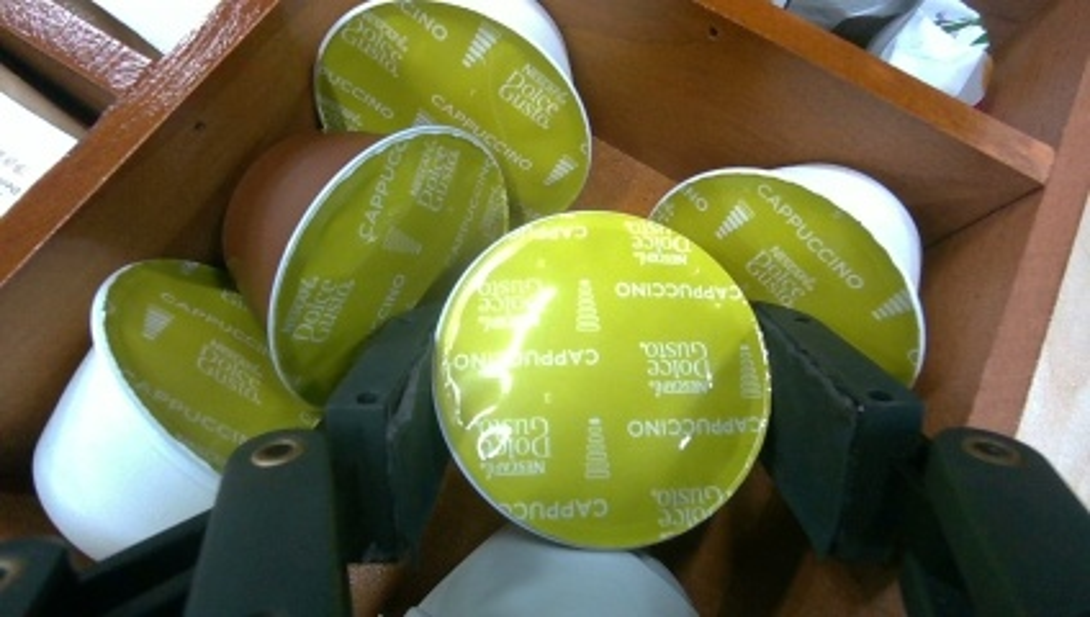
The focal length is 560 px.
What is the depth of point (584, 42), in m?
0.113
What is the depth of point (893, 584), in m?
0.064
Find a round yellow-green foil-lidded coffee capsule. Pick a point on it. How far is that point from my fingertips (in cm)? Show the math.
Where the fingertips would meet: pixel (595, 340), depth ≈ 11.2 cm
Round yellow-green foil-lidded coffee capsule: pixel (602, 366), depth ≈ 7.5 cm
Forward = object depth - fingertip depth = 7.5 - 11.2 = -3.7 cm
Right of the fingertips ≈ -0.3 cm
Down from the fingertips ≈ 0.1 cm
Distance = √(forward² + right² + down²) = √((-3.7)² + (-0.3)² + 0.1²) = 3.7 cm
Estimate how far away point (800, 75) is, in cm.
9.5
